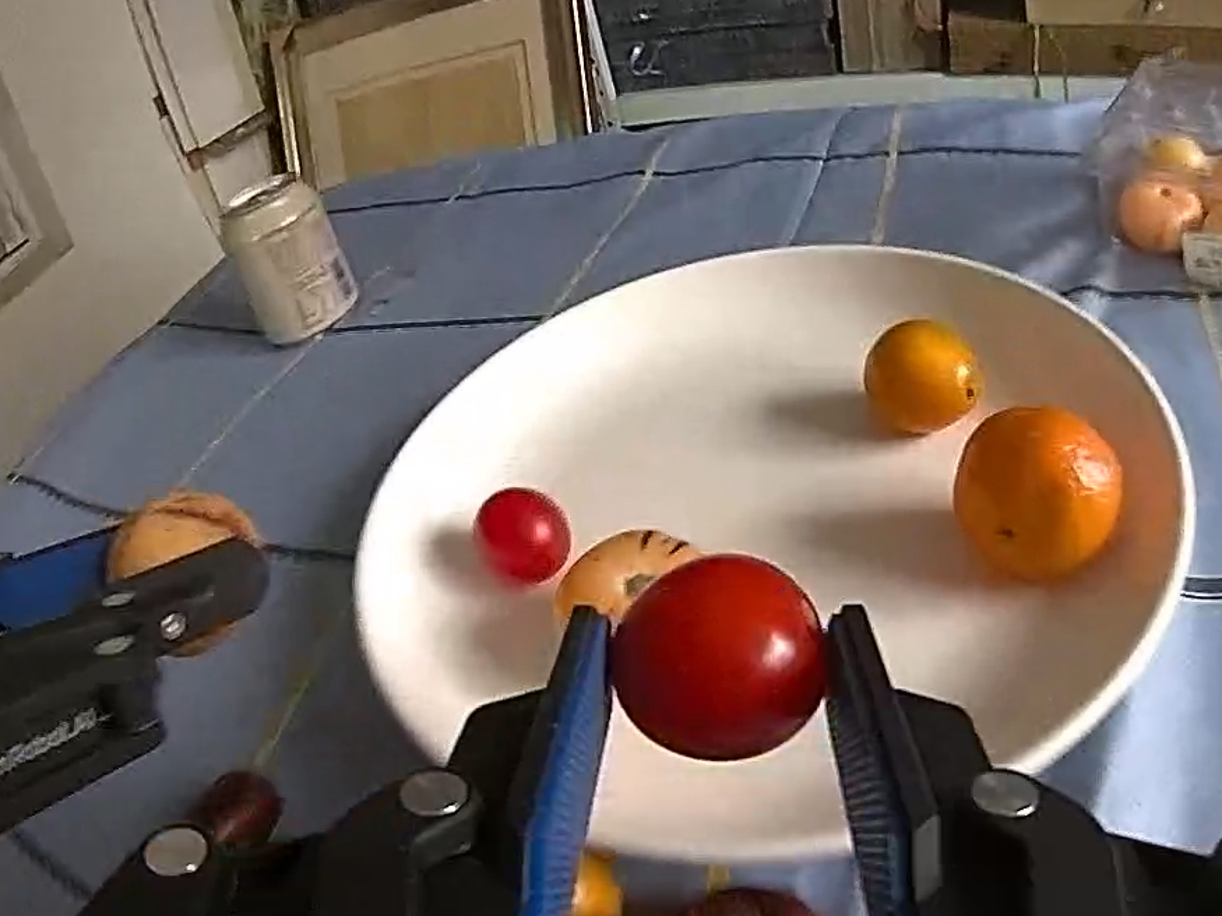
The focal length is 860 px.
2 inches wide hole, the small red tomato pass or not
yep
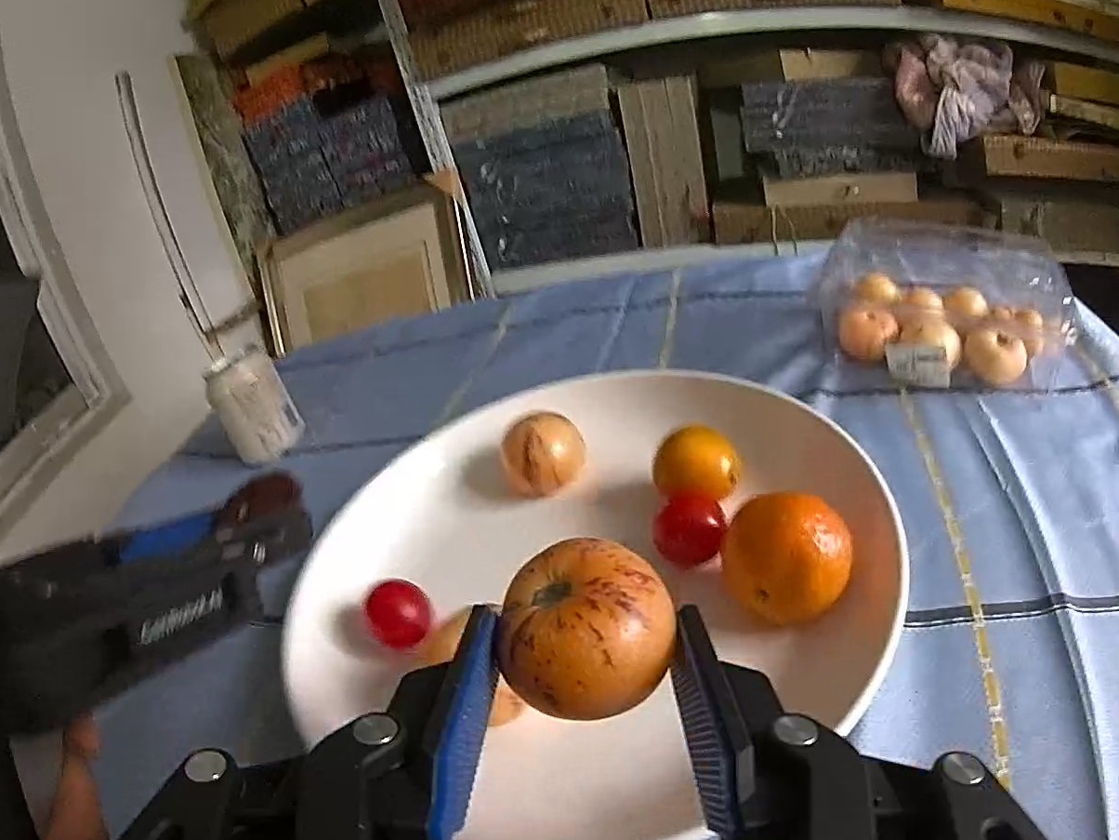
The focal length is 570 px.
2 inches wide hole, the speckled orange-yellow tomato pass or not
yep
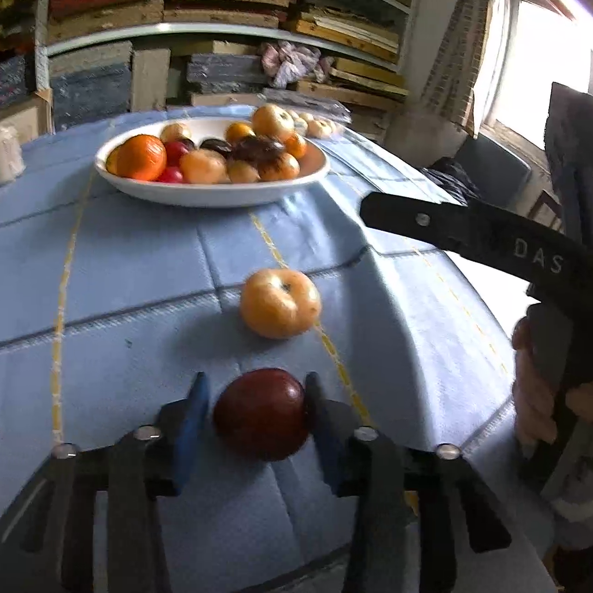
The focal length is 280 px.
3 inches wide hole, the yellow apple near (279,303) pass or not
yep
